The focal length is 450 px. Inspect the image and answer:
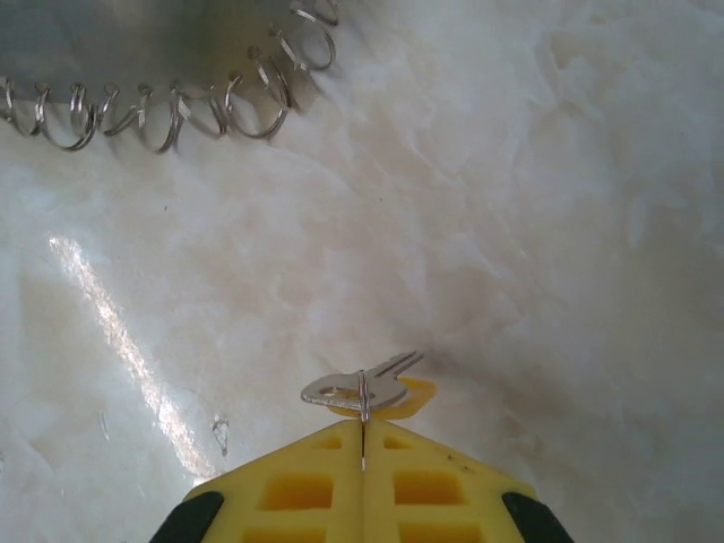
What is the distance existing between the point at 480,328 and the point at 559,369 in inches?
1.23

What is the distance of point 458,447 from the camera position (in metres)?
0.155

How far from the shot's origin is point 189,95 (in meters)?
0.165

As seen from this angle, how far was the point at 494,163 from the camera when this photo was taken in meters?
0.162

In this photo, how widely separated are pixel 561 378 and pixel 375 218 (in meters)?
0.087

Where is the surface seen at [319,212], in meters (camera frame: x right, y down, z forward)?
(-0.015, -0.023, 0.161)

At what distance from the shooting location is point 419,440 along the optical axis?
0.262ft

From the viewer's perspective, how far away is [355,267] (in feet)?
0.525

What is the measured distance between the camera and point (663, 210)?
15.9 cm

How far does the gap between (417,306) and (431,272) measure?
0.51 inches

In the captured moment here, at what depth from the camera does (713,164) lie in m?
0.160

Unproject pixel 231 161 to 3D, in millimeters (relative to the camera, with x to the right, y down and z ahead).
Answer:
(-48, -42, 163)

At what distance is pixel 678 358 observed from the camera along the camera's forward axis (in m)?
0.156

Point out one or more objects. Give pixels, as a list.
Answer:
- key [352,391]

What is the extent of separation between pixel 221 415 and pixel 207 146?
0.321ft

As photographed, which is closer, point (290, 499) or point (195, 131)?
point (290, 499)

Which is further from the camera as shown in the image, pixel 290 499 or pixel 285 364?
pixel 285 364

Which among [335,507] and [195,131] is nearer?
[335,507]
